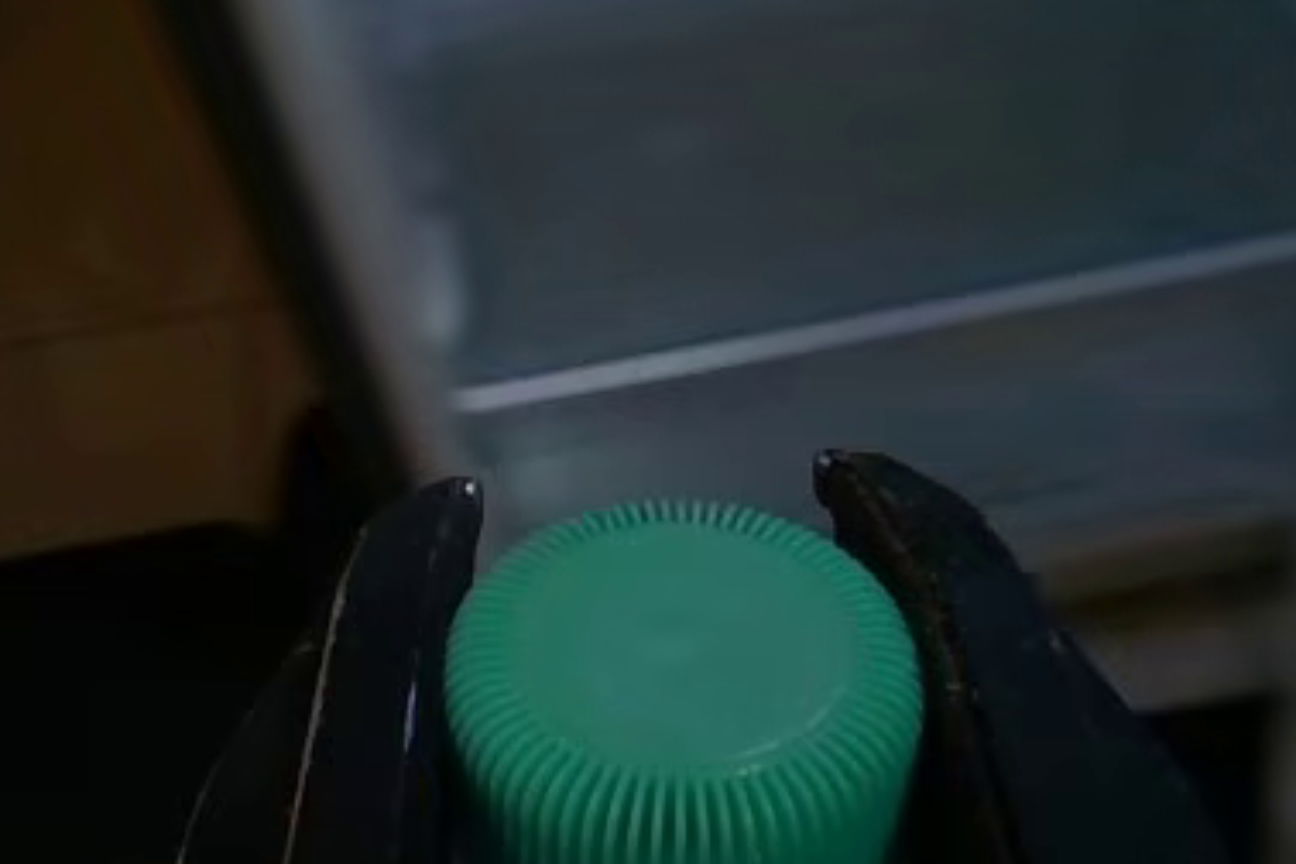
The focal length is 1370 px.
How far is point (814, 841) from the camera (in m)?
0.071
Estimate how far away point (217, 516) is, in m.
0.876
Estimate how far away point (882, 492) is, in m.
0.093
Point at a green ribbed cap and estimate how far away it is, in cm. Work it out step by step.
Location: (684, 701)
Endpoints: (457, 754), (913, 754)
Size in the image = 913 - 457 = 456 px
True size ≈ 2.5 cm
Depth = focal length × true size / size in the image = 1370 × 2.5 / 456 = 7.5 cm
